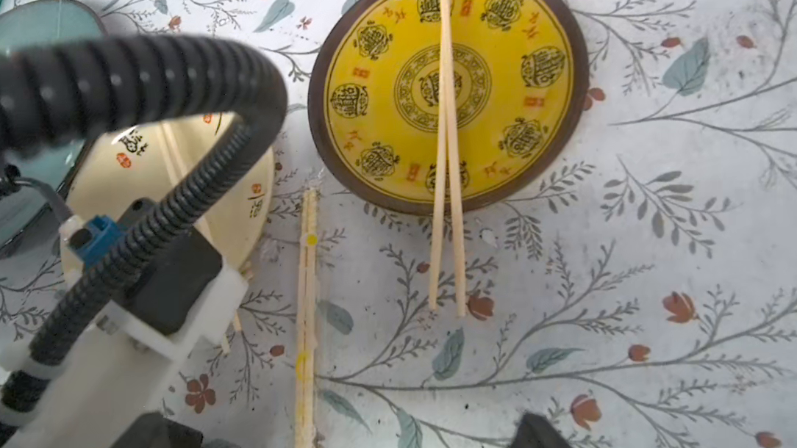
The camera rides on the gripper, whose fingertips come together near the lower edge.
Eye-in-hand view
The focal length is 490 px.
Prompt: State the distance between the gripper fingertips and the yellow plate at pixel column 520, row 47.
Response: It measures 0.237 m.

